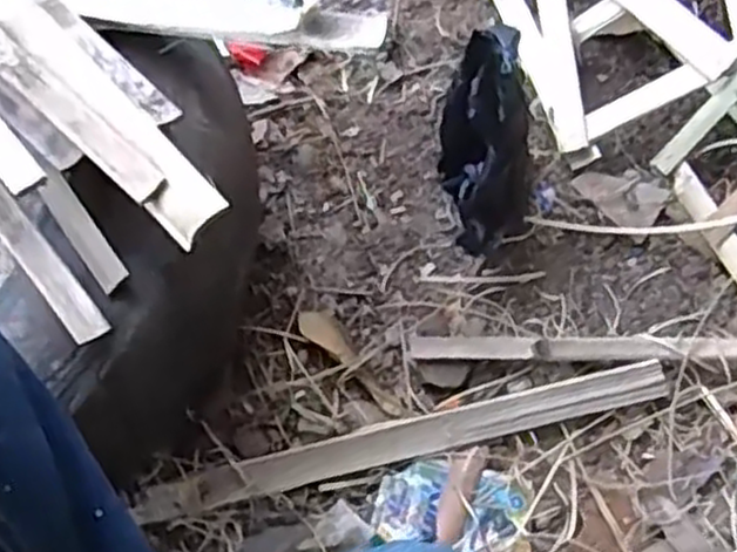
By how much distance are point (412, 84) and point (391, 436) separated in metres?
0.375

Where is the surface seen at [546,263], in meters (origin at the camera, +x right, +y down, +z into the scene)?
(0.170, -0.012, 0.818)

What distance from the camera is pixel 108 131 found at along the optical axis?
0.578m

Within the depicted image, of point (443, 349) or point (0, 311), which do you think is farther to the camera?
point (443, 349)

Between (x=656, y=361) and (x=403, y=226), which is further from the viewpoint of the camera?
(x=403, y=226)

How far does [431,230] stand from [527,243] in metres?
0.093

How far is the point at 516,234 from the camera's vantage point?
82.4cm

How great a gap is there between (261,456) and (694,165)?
50.6cm

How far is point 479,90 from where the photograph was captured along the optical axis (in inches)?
27.20

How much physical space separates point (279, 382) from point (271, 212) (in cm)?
16.4

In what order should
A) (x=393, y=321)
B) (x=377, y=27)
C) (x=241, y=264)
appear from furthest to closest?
(x=393, y=321)
(x=241, y=264)
(x=377, y=27)

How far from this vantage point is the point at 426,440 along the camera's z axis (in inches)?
29.34

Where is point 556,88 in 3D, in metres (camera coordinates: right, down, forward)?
(0.190, -0.189, 0.861)

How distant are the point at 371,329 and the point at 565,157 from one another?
0.257 metres

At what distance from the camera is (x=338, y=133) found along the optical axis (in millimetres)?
887

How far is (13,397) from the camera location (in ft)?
1.660

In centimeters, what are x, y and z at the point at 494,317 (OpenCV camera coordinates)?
(11.7, 3.8, 79.4)

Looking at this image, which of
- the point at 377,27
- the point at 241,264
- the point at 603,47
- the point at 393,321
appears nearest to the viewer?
the point at 377,27

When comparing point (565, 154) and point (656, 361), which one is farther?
point (565, 154)

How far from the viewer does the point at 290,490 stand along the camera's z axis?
0.746m

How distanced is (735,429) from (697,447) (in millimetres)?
36

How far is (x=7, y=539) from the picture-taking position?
1.521ft

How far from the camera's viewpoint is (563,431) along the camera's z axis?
74.5 cm
